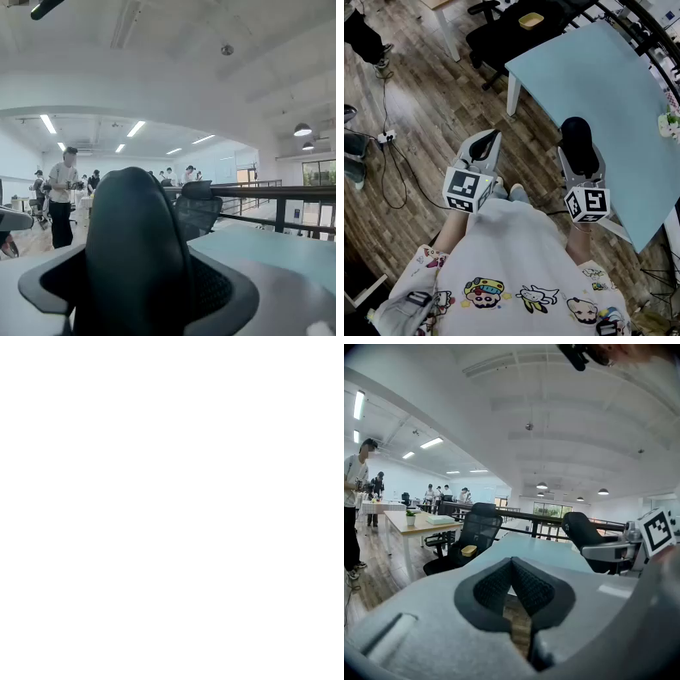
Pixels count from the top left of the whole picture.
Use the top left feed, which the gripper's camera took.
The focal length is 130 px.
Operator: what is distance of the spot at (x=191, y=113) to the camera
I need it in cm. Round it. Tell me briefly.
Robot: From the viewpoint of this photo, the spot at (x=191, y=113) is 251 cm away.
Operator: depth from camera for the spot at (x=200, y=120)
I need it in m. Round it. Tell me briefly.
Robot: From the lens, the spot at (x=200, y=120) is about 2.69 m away.
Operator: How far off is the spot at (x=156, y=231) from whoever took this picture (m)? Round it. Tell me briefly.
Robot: The spot at (x=156, y=231) has a depth from the camera of 0.08 m.
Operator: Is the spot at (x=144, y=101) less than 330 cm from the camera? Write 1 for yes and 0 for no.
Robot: 1
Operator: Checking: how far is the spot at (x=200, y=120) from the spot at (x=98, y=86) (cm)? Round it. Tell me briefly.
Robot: Between the spot at (x=200, y=120) and the spot at (x=98, y=86), the distance is 200 cm.
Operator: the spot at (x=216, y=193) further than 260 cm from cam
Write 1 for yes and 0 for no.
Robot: 0
